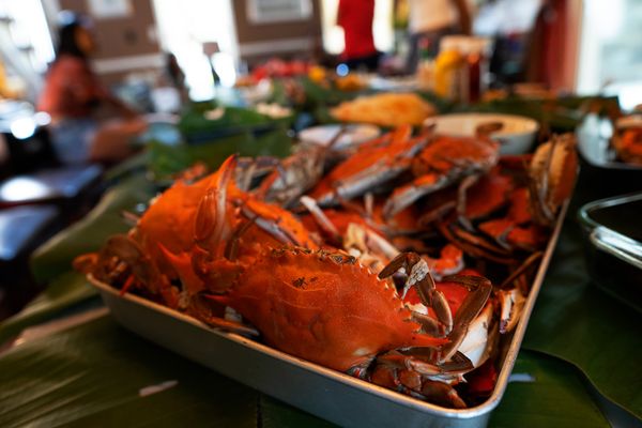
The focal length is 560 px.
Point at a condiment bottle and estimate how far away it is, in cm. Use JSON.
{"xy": [448, 69], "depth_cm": 151.1}
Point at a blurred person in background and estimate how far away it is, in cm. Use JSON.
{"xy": [85, 103], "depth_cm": 269.4}
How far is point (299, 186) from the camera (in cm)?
75.1
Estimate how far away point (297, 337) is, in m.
0.502
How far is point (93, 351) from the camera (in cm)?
68.3
